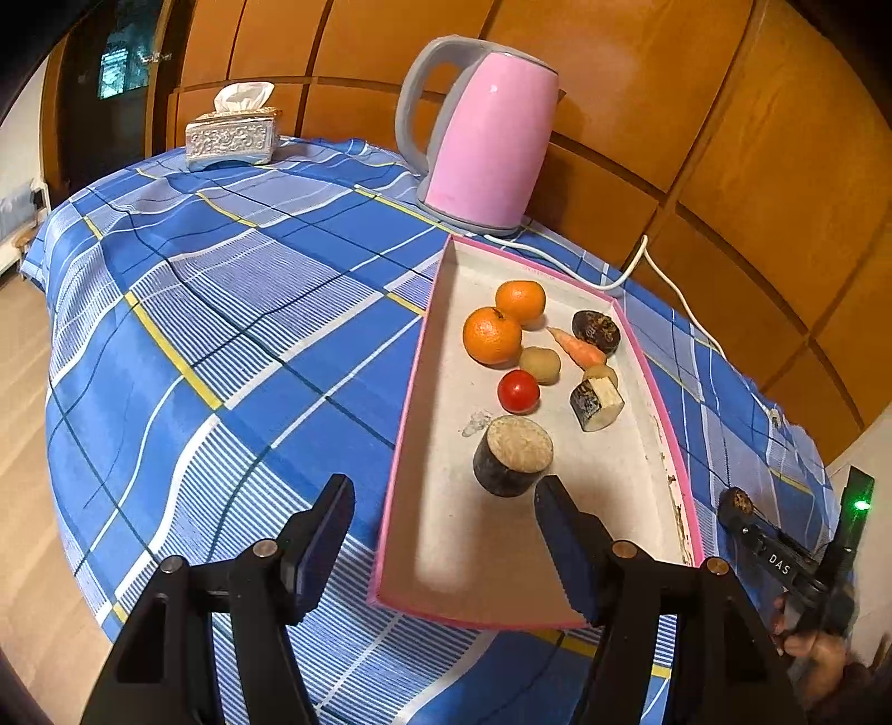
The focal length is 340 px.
The camera is separated from the pink-rimmed white tray by 0.147 m.
Of the tissue box and the cherry tomato, the one with the larger depth is the tissue box.
The span of the cherry tomato from edge to edge is 0.026 m.
